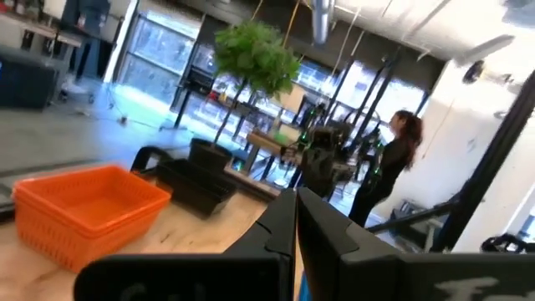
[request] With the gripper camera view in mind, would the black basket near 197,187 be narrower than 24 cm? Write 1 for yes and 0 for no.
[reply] 1
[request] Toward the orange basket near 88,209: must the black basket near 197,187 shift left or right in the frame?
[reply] left
